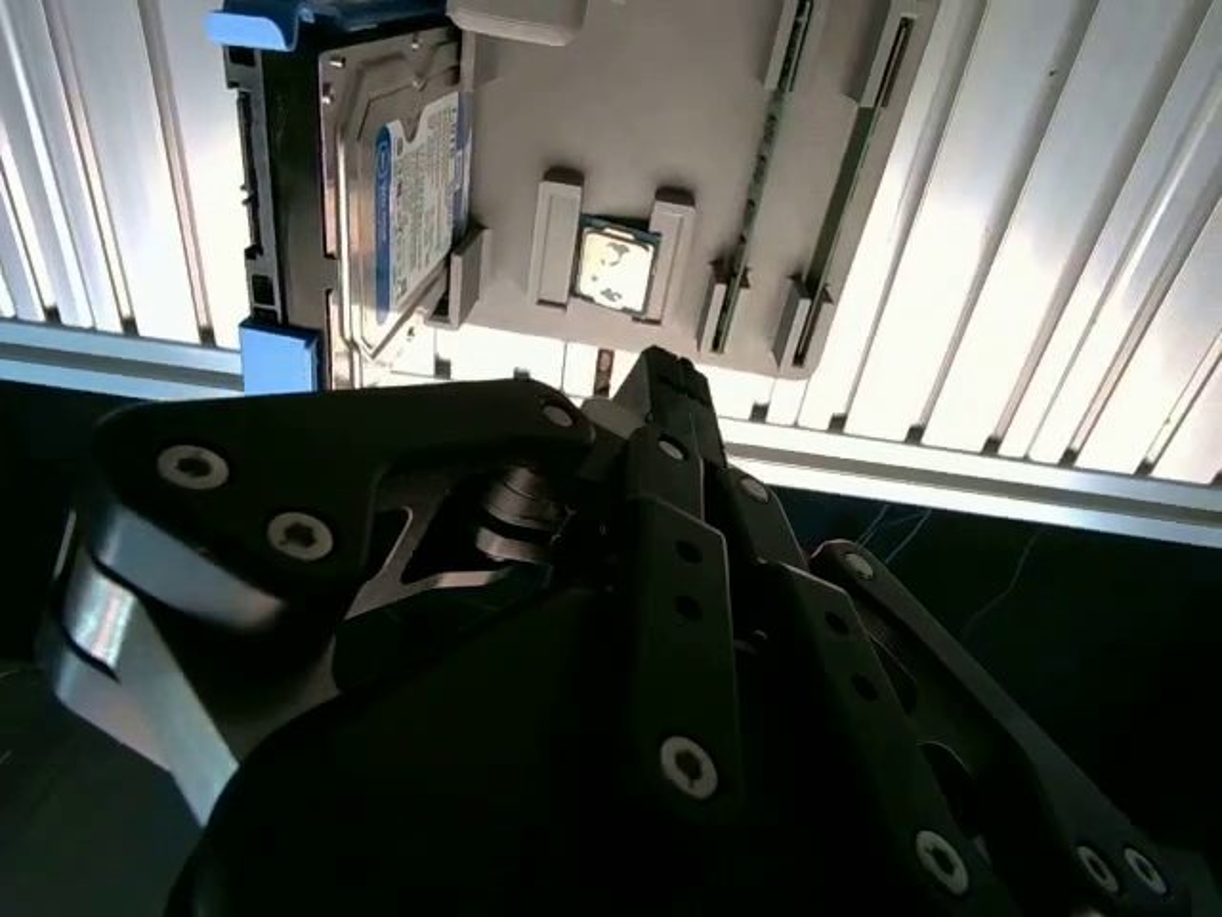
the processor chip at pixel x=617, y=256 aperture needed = 3 cm
